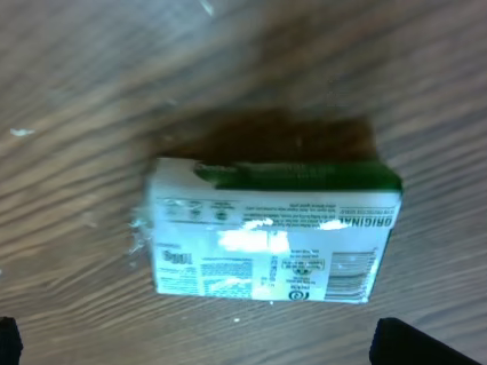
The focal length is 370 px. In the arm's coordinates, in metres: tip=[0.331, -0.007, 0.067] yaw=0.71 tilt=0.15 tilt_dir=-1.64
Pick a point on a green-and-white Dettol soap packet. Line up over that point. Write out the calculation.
Green-and-white Dettol soap packet: pixel (273, 229)
Spot straight below the gripper: (203, 238)
Error right in the image ~ 0.024 m
Error up in the image ~ 0.005 m
Image right, in the arm's axes = (cos(yaw), sin(yaw)) = (cos(0.71), sin(0.71)) = (0.758, 0.652)
Image up, in the arm's axes = (-sin(yaw), cos(yaw)) = (-0.652, 0.758)
Move = error right * image right + error up * image up = 0.024 * (0.758, 0.652) + 0.005 * (-0.652, 0.758) = (0.015, 0.019) m
Target = tip + move = (0.331, -0.007) + (0.015, 0.019) = (0.346, 0.012) m
Length of the move = sqrt(0.015**2 + 0.019**2) = 0.024 m
Lined up already (within 0.02 m)? 0.024 >= 0.02, so no
